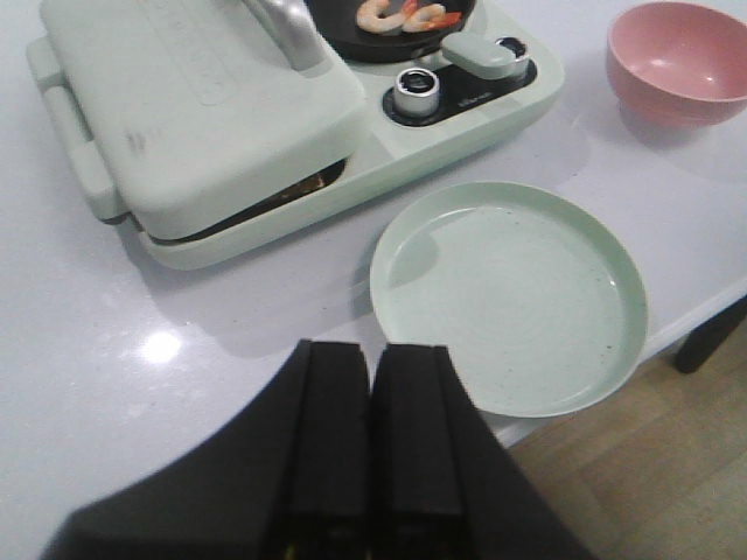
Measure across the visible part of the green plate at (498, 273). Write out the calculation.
True span ≈ 18.4 cm
Edges: (403, 212), (626, 380)
Span in pixels = √((626 - 403)² + (380 - 212)²) = 279 px
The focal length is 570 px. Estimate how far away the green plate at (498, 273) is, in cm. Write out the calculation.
Depth = focal length × true span / span in pixels = 570 × 18.4 / 279 = 37.6 cm
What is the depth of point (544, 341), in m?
0.38
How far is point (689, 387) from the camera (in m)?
1.21
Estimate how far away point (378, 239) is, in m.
0.43
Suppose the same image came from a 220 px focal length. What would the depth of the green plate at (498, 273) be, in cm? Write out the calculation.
Depth = focal length × true span / span in pixels = 220 × 18.4 / 279 = 14.5 cm
